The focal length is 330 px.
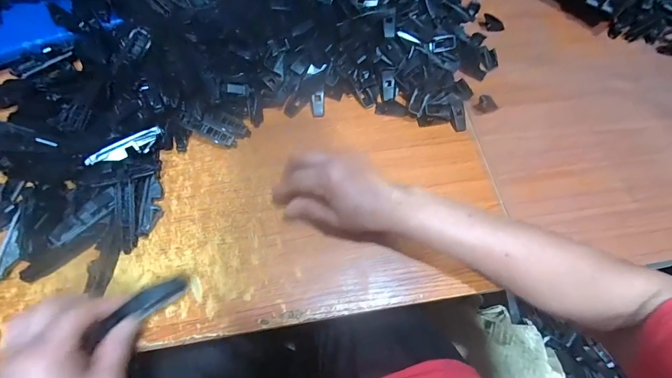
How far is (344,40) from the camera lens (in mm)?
434

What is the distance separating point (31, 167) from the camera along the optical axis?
36.7 centimetres

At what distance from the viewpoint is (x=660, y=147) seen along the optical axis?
1.495 feet

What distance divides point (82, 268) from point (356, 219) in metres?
0.29

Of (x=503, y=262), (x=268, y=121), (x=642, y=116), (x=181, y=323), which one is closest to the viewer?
(x=503, y=262)

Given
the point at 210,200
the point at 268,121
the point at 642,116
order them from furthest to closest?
the point at 642,116
the point at 268,121
the point at 210,200

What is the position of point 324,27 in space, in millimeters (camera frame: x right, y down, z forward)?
(-15, -213, 439)

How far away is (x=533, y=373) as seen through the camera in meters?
0.50

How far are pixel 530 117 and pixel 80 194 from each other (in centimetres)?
56.6

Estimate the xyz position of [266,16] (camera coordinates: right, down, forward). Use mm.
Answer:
(-94, -233, 451)

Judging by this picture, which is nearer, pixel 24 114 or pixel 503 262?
pixel 503 262

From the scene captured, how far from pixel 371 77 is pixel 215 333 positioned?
1.170ft

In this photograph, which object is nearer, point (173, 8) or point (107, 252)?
point (107, 252)

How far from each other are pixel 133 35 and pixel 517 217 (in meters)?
0.51

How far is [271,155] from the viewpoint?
41.6 centimetres

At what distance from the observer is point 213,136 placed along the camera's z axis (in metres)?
0.41

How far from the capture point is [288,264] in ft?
1.19

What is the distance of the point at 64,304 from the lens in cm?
28.1

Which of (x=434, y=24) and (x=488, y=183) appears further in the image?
(x=434, y=24)

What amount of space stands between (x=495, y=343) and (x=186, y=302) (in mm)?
474

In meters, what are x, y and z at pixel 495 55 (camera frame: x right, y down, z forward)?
(0.234, -0.196, 0.487)

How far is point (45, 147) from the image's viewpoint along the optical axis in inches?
14.49

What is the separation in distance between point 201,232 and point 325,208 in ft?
0.49
